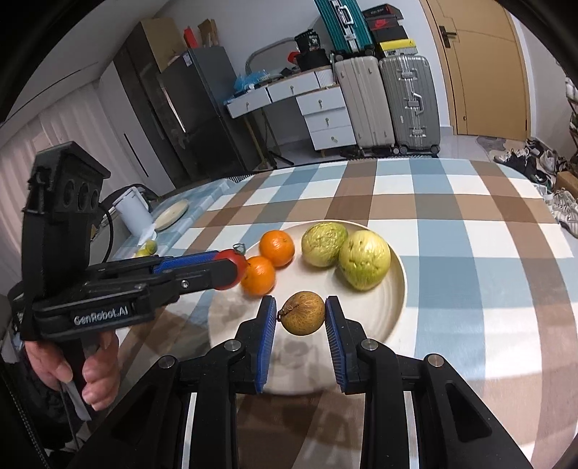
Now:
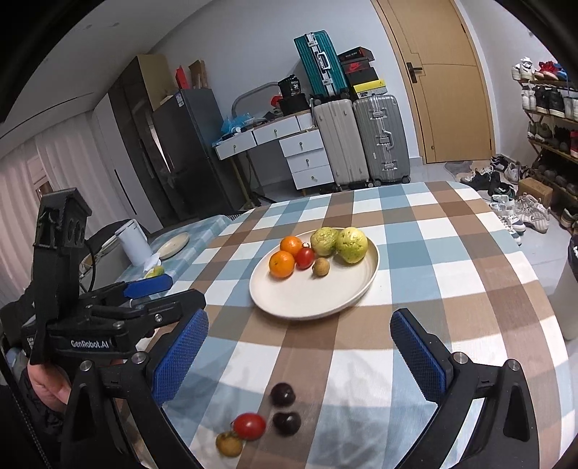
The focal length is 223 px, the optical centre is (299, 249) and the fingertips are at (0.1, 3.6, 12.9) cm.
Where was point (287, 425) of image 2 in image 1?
out of view
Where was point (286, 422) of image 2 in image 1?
out of view
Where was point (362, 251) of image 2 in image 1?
[379, 276]
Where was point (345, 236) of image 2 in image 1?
[354, 248]
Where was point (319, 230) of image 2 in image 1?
[316, 226]
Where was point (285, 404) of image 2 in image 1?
out of view
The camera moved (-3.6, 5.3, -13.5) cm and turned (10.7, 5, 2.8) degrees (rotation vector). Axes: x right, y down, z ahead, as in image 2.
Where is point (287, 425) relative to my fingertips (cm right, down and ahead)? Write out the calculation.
Same point in image 1: out of view, so can't triangulate
Depth by eye: about 15.7 cm
Right of the camera: about -1.2 cm
Down from the camera: about 16.3 cm
From the fingertips = (right, down, depth) - fingertips = (-1.2, 16.3, 15.7) - (0.1, 3.6, 12.9) = (-1.3, 12.7, 2.8) cm
Between the fingers? no
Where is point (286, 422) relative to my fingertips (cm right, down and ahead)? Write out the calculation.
Same point in image 1: out of view, so can't triangulate
Depth by eye: about 15.9 cm
Right of the camera: about -1.2 cm
Down from the camera: about 15.9 cm
From the fingertips = (right, down, depth) - fingertips = (-1.2, 15.9, 15.9) - (0.1, 3.6, 12.9) = (-1.3, 12.3, 3.0) cm
Between the fingers? no
